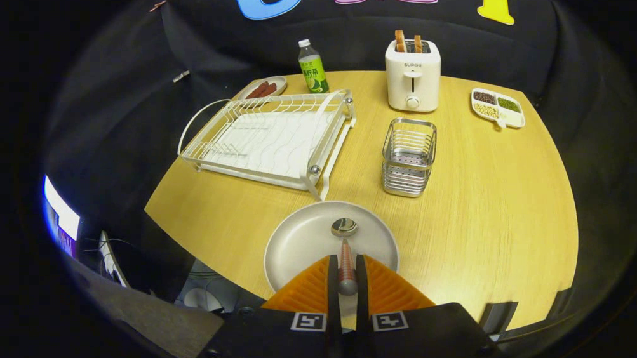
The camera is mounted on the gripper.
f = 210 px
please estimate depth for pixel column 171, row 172 59.2 centimetres
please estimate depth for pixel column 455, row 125 37.3 centimetres
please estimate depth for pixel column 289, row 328 6.0 centimetres
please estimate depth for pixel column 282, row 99 49.0 centimetres
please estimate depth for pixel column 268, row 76 82.6 centimetres
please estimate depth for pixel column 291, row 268 25.6 centimetres
